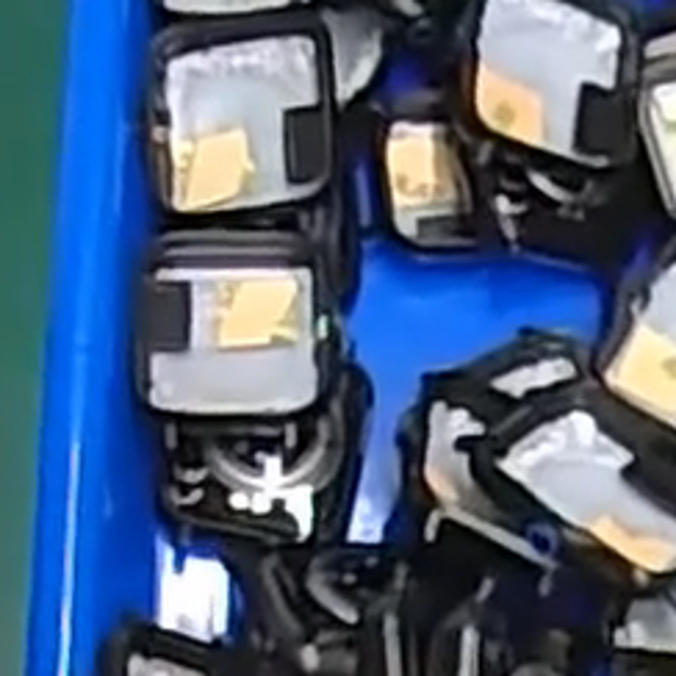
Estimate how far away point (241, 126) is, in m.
0.364
